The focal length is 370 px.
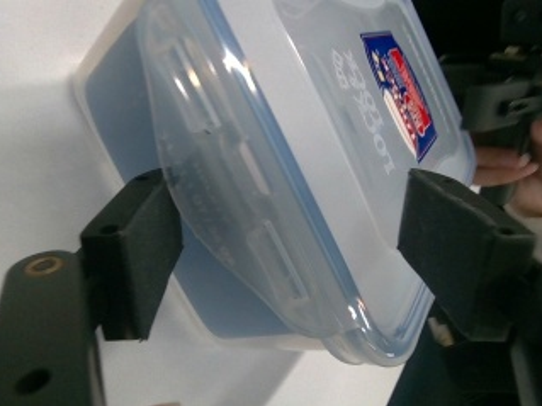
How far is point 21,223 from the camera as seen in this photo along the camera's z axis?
97 millimetres

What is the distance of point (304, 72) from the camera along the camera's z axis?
0.328ft

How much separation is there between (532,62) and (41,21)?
290 millimetres

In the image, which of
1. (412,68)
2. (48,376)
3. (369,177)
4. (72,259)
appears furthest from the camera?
(412,68)

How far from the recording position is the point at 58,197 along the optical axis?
10.6cm

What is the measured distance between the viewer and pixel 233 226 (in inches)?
3.62

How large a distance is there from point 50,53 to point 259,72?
7.7 cm

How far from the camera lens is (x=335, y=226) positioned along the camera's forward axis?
92mm

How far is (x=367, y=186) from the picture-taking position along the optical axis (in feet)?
0.340

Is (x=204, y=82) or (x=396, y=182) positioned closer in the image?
(x=204, y=82)

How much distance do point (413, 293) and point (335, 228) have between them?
0.030 m

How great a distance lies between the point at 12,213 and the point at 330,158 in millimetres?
85

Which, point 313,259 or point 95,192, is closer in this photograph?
point 313,259

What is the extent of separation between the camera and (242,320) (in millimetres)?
117

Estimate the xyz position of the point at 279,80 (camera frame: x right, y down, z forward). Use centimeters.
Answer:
(0.2, -3.0, 9.1)

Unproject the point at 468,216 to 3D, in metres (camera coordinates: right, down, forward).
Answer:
(0.042, 0.003, 0.079)

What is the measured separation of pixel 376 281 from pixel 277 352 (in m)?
0.073

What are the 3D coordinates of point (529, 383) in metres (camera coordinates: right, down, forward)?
(0.048, 0.033, 0.068)

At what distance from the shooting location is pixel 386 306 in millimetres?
97

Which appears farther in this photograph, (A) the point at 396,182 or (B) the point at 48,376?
(A) the point at 396,182

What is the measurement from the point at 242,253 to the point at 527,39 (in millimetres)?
279

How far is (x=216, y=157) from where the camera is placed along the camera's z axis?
0.286ft

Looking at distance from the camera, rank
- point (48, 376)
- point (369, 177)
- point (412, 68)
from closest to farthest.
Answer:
point (48, 376)
point (369, 177)
point (412, 68)
